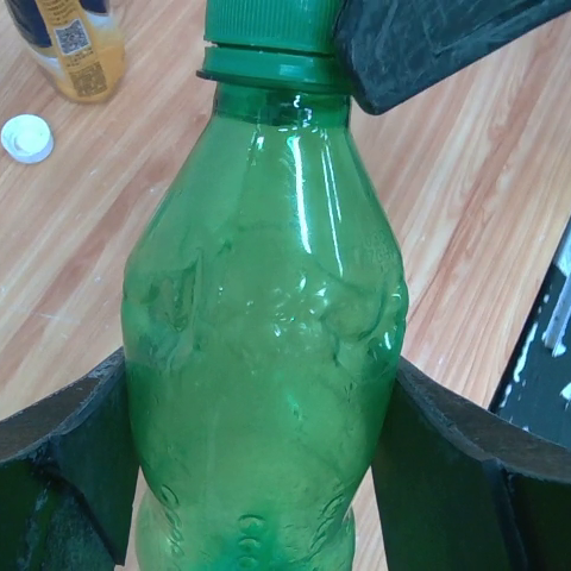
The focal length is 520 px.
### From the camera's view, which side of the green bottle at pixel (264,284) should you push, right or left, to slide it toward the white cap at pixel (26,137)?
right

### If a radar at the camera scanned the scene, which of the white cap at pixel (26,137) or the green bottle at pixel (264,284) would give the longer echo delay?
the white cap

### Is it true or false that the green cap at pixel (268,35) lies on the side of the white cap at pixel (26,137) opposite the right?
false

